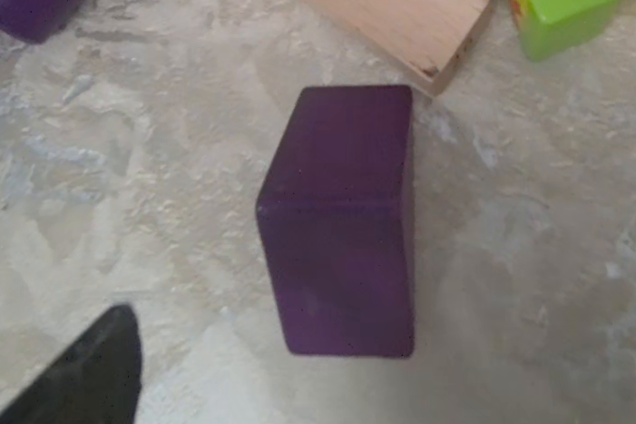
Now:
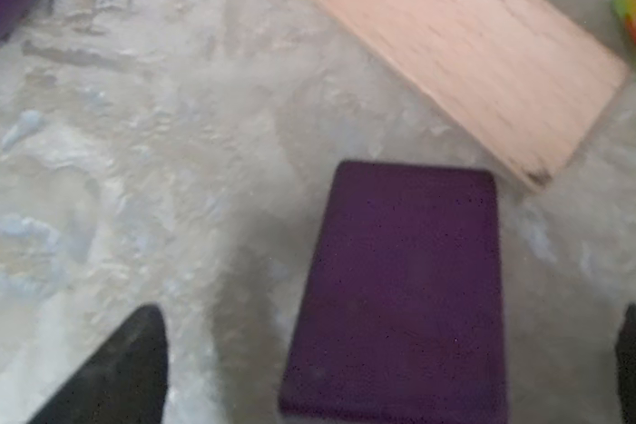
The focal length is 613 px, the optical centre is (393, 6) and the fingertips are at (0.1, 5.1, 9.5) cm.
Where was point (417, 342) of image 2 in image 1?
[345, 170]
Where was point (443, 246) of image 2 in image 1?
[368, 123]
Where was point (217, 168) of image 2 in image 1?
[217, 101]
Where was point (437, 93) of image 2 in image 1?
[362, 25]
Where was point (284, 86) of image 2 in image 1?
[262, 42]
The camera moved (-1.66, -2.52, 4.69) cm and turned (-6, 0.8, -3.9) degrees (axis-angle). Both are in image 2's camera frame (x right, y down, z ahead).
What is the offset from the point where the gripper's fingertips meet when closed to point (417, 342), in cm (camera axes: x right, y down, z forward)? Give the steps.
Match in image 1: (345, 170)
Lens distortion: small
With the camera's turn undone = (345, 170) rotated by (6, -0.8, 3.9) degrees = (329, 99)
Shift in y = 99 − 342 = -243 px
Pixels from centre = 99 − 6 = 93 px
Depth = (focal length × move down − pixels from centre × move ahead) ÷ shift = (613 × (-2.52) − 93 × 4.69) ÷ (-243) = (-1544.76 − 436.17) ÷ (-243) = -1980.93 ÷ (-243) = 8.2 cm
Right of the camera ≈ 0.3 cm
Down from the camera ≈ 4.2 cm
Offset = (right, down, depth) − fingertips = (0.3, 4.2, 8.2) − (0.1, 5.1, 9.5) = (0.2, -0.9, -1.3) cm
Between the fingers? maybe
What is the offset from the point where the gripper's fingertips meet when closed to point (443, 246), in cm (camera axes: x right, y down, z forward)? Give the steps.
Match in image 1: (368, 123)
Lens distortion: small
With the camera's turn undone = (368, 123) rotated by (6, -0.8, 3.9) degrees = (354, 55)
Shift in y = 55 − 246 = -191 px
Pixels from centre = 55 − 6 = 49 px
Depth = (focal length × move down − pixels from centre × move ahead) ÷ shift = (613 × (-2.52) − 49 × 4.69) ÷ (-191) = (-1544.76 − 229.81) ÷ (-191) = -1774.57 ÷ (-191) = 9.3 cm
Right of the camera ≈ 0.8 cm
Down from the camera ≈ 3.4 cm
Offset = (right, down, depth) − fingertips = (0.8, 3.4, 9.3) − (0.1, 5.1, 9.5) = (0.7, -1.7, -0.2) cm
Between the fingers? maybe
